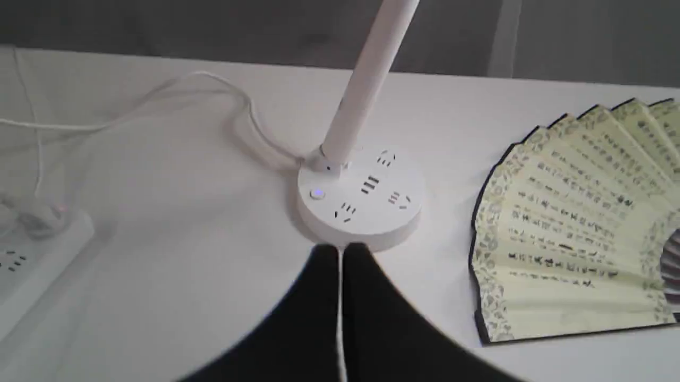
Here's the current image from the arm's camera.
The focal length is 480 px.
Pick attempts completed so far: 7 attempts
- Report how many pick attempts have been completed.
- 7 attempts
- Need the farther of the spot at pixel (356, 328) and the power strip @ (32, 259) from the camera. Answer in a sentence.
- In terms of distance to the camera, between the spot at pixel (356, 328) and the power strip @ (32, 259) the larger belongs to the power strip @ (32, 259).
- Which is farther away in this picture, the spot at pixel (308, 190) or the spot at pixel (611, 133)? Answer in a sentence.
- In terms of distance to the camera, between the spot at pixel (308, 190) and the spot at pixel (611, 133) the larger belongs to the spot at pixel (611, 133).
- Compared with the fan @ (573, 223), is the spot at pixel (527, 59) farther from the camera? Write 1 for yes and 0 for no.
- 1
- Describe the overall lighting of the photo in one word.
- Dim
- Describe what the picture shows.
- A white tabletop holds a round white base with power sockets and an upright post, an open fan covered in writing, and a white power strip with cords, with dark gripper fingers in the foreground.
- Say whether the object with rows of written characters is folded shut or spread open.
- It is spread open.
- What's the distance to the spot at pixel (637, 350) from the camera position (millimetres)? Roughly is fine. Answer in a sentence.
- In this image, the depth of the spot at pixel (637, 350) is roughly 454 mm.
